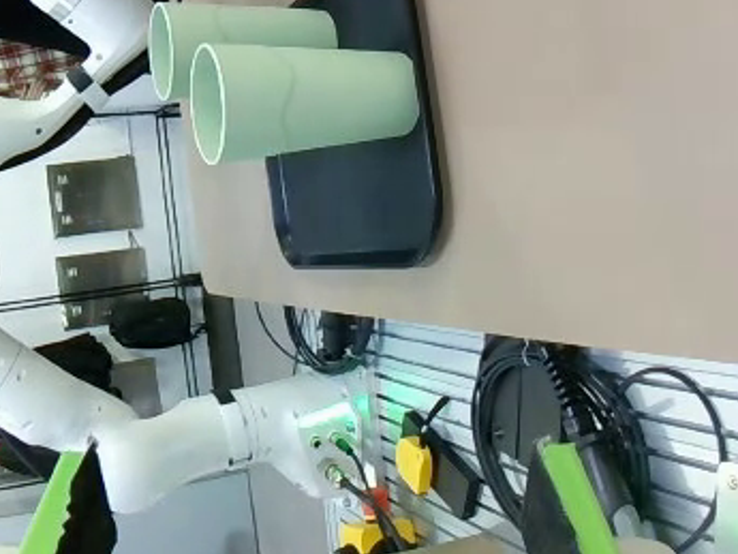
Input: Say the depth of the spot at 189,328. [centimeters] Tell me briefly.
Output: Maybe 420.2 cm.
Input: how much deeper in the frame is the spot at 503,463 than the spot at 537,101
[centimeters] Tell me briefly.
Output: by 32.9 cm
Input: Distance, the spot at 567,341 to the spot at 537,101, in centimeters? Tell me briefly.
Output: 14.7 cm or so.
